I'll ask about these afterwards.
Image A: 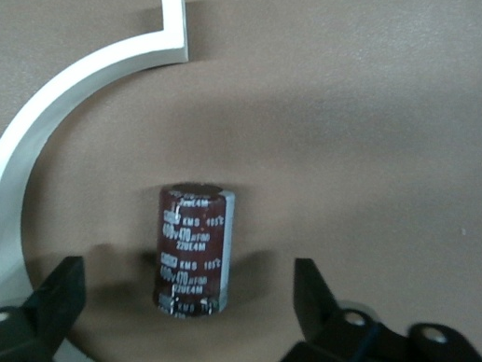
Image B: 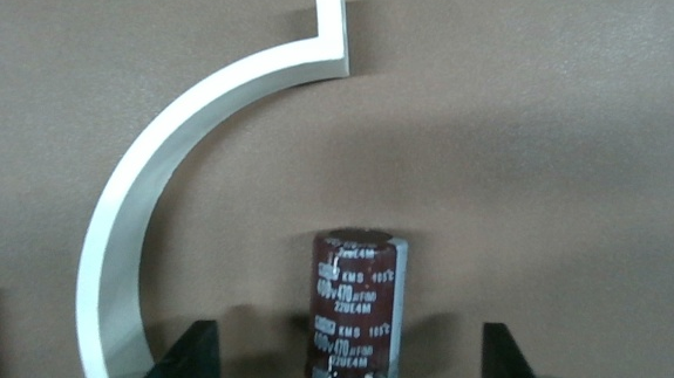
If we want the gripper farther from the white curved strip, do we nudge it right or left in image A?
right
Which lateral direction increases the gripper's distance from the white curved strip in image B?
right
